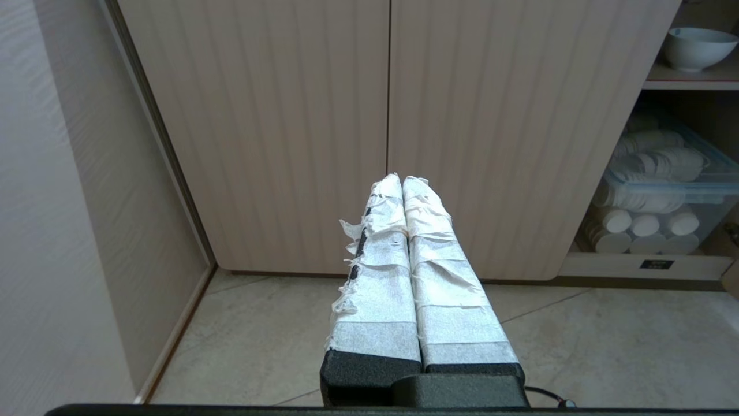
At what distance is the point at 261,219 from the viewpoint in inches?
33.52

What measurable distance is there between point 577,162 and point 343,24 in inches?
19.65

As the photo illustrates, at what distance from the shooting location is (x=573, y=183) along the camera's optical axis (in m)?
0.747

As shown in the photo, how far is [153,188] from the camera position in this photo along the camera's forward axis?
2.514 ft

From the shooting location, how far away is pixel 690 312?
0.907 metres

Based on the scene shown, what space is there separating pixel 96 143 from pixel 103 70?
12.1 centimetres

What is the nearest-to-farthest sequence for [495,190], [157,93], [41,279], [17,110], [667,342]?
[17,110] → [41,279] → [157,93] → [495,190] → [667,342]

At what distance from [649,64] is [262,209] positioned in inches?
29.81

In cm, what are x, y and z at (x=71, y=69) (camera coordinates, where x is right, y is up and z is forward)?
(-44.4, 21.5, 55.7)

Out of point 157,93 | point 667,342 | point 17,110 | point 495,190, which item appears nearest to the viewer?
point 17,110

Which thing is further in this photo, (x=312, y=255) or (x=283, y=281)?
(x=283, y=281)

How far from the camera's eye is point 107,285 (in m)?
0.653

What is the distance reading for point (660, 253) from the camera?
0.905 metres

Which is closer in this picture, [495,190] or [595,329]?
[495,190]

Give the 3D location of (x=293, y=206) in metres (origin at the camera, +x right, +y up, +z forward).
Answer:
(-0.164, 0.016, 0.820)

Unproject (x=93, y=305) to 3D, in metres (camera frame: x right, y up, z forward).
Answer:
(-0.459, -0.154, 0.623)

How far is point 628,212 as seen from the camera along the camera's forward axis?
0.868 m

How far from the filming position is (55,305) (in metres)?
0.550

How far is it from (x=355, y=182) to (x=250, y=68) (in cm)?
28.6

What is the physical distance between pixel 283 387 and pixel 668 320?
91.4cm

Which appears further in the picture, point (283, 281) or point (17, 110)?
point (283, 281)

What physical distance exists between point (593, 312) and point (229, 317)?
892mm

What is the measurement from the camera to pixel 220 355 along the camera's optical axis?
2.747 feet
